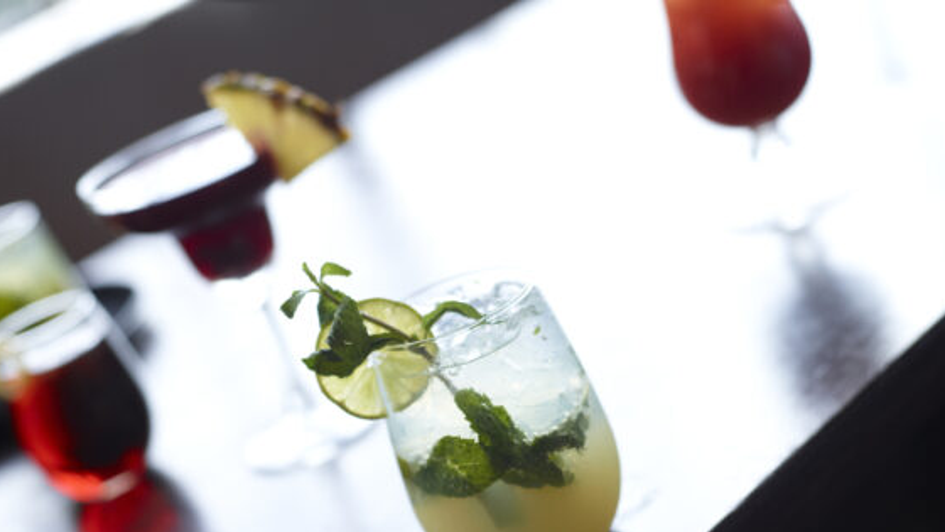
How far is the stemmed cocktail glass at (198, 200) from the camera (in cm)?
108.1
